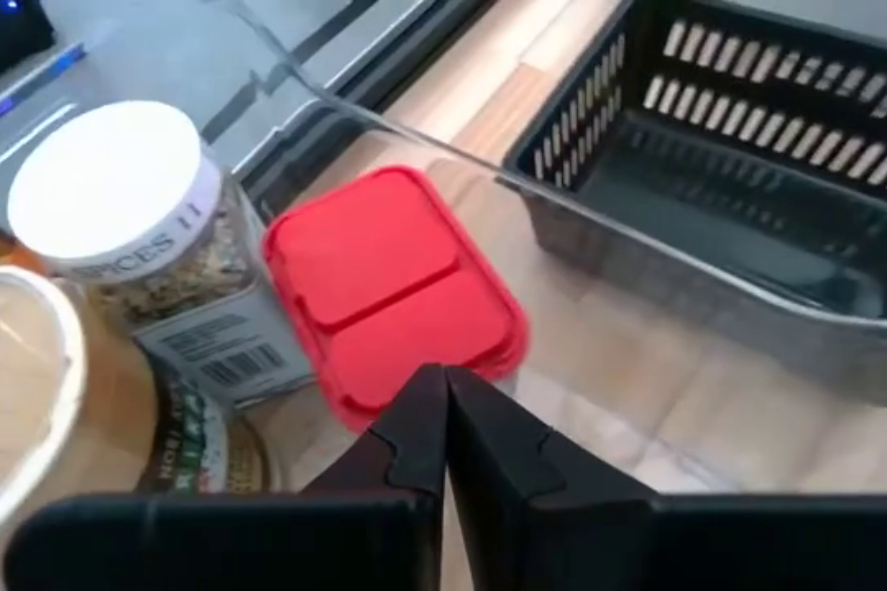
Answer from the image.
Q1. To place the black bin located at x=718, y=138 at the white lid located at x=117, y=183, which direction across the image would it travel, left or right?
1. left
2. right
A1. 1

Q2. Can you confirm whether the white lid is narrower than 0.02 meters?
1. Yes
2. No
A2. 2

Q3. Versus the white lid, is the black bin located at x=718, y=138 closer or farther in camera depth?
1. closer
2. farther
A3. 2

